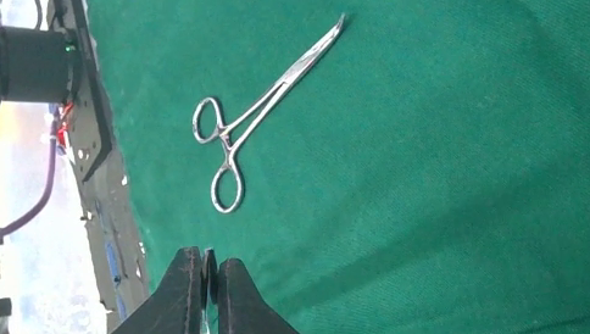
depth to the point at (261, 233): 25.4 cm
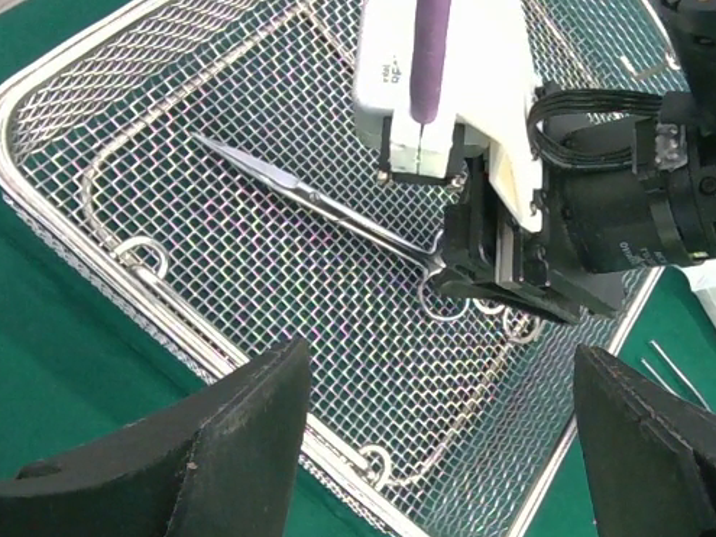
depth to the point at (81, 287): 26.9 cm
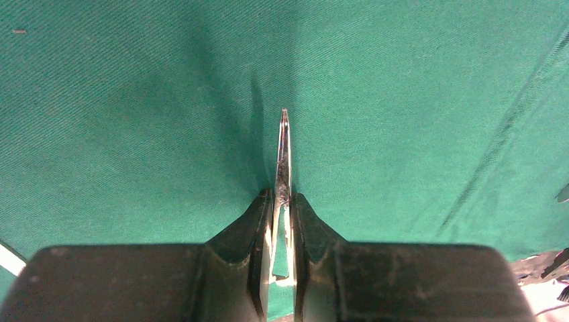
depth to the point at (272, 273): 20.1 cm
